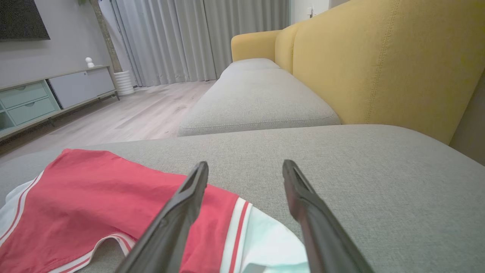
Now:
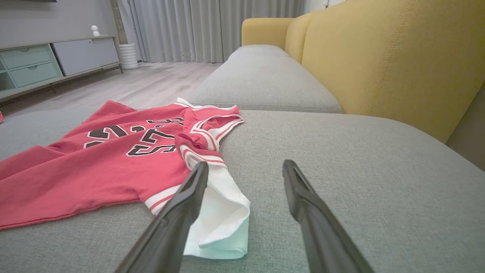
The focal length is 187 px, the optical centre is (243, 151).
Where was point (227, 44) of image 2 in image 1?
[219, 61]
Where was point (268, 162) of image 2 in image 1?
[266, 195]
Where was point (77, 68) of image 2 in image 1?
[74, 100]
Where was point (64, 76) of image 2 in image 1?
[62, 109]
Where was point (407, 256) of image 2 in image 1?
out of view
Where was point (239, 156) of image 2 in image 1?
[233, 190]
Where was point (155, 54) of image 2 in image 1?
[149, 78]
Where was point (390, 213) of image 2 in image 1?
[405, 245]
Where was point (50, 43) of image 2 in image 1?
[46, 79]
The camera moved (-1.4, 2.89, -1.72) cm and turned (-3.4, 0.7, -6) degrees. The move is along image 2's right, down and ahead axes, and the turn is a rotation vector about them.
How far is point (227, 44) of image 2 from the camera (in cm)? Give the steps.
Same point in image 1: (219, 61)
Lens distortion: small
Corrected for the turn = (219, 61) rotated by (3.4, -0.7, 6) degrees = (226, 45)
Shift in x = 226 - 227 = -1 px, too small to triangulate
Depth ≈ 332.0 cm
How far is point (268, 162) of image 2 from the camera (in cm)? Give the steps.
Same point in image 1: (266, 195)
Lens distortion: small
Corrected for the turn = (266, 195) rotated by (3.4, -0.7, 6) degrees = (259, 185)
Shift in y = 185 - 162 = 23 px
Pixels from centre = 185 - 151 = 34 px
Depth = (focal length · move down - pixels from centre · move ahead) / shift = (187 · 2.89 - 34 · (-1.72)) / 23 = (540.43 - (-58.48)) / 23 = 598.91 / 23 = 26.0 cm
